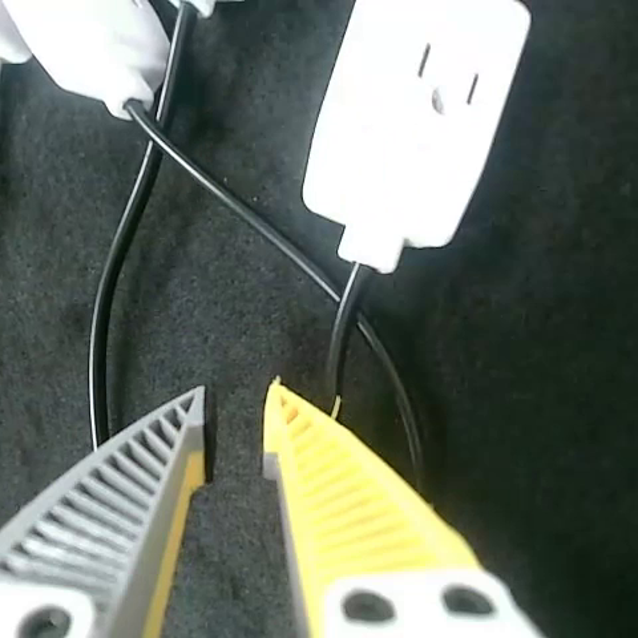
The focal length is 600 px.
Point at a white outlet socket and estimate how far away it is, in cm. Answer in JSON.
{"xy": [415, 120], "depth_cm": 11.7}
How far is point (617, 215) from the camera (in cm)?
12.3
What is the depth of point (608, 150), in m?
0.124
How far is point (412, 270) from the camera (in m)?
0.136
